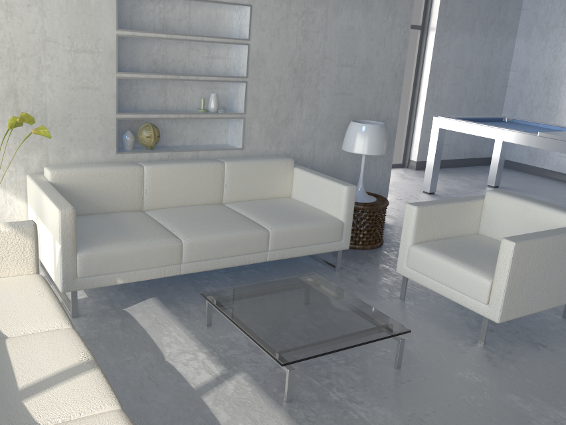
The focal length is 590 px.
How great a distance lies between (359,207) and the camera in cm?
434

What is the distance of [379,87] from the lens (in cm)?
481

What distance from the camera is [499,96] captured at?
8.18 m

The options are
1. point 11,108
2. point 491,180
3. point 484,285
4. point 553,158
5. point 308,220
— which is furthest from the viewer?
point 553,158

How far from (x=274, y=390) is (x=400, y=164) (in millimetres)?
5596

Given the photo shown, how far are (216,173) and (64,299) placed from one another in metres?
1.28

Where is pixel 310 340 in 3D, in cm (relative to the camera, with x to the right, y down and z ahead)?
(12, 57, 261)

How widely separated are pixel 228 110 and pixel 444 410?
8.75 feet

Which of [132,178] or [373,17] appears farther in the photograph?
[373,17]

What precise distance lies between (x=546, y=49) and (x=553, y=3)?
1.83ft

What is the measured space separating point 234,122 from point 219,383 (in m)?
2.25

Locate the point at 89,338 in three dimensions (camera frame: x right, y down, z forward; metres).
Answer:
(-0.94, 0.61, 2.84)

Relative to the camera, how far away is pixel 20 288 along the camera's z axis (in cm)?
243

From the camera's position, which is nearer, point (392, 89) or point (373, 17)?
point (373, 17)

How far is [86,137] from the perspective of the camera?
3.62m

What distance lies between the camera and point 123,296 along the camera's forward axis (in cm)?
333

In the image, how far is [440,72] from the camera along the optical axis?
24.4 ft

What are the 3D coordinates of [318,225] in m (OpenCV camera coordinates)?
(0.22, 0.08, 3.74)

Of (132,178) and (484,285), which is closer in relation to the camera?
(484,285)

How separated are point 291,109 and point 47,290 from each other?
97.5 inches

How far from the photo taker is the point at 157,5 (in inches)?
152

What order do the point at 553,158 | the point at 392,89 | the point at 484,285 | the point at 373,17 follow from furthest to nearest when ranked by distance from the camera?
the point at 553,158
the point at 392,89
the point at 373,17
the point at 484,285

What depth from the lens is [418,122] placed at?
7.56 m
